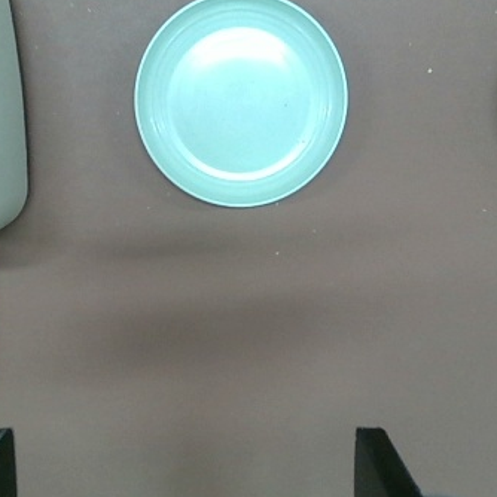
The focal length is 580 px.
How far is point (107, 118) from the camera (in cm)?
56.2
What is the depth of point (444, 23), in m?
0.555
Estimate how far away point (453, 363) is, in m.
0.633
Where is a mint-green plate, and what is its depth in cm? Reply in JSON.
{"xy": [240, 81], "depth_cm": 55.3}
